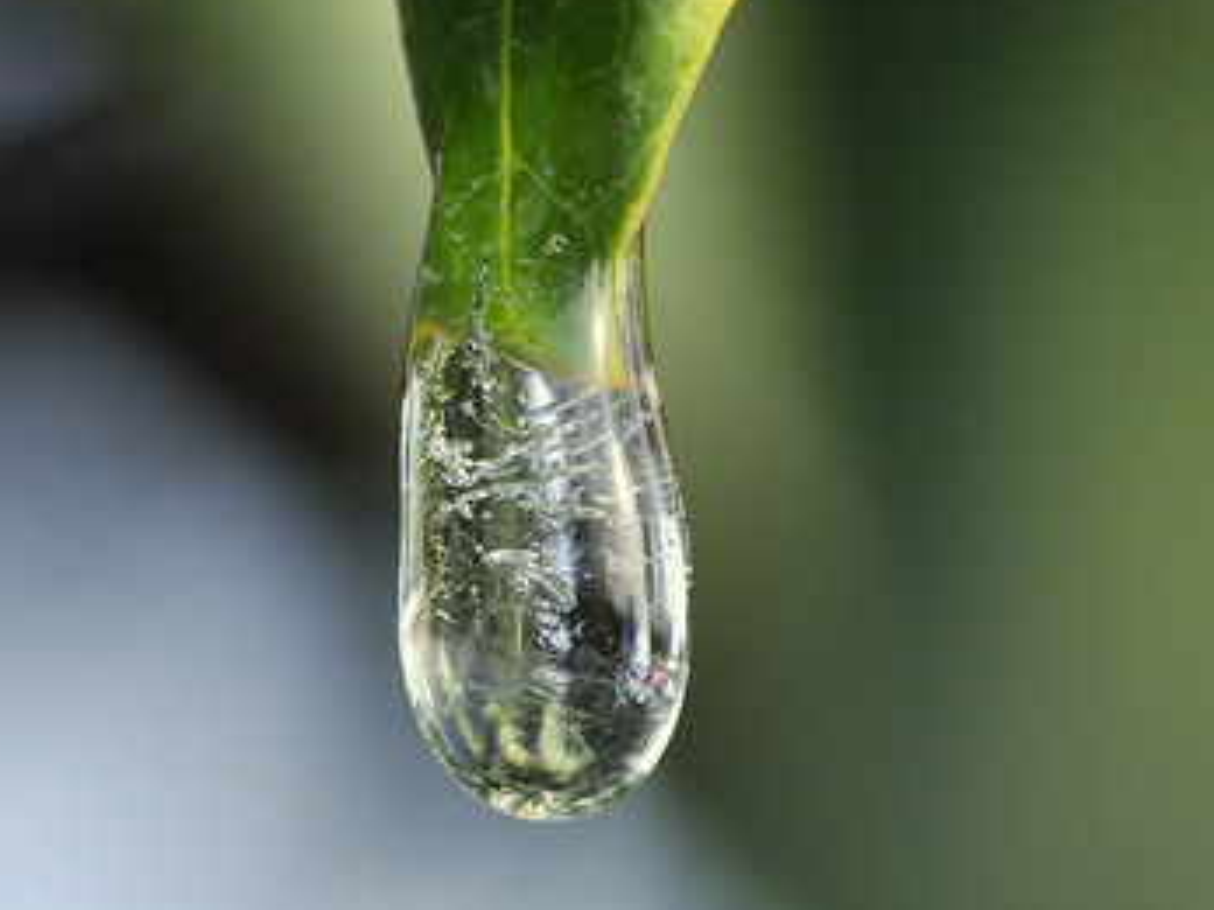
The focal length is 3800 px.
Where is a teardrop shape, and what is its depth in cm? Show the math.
Position in the image: (547, 561)
Opposite edges: (547, 813), (596, 274)
Size in the image = sqrt((596 - 547)**2 + (813 - 274)**2) = 541 px
Real size ~ 1.0 cm
Distance from the camera = focal length * real size / size in the image = 3800 * 1.0 / 541 = 7.0 cm
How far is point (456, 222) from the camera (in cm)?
6.4
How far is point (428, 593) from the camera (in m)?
0.07
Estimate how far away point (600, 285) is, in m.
0.07
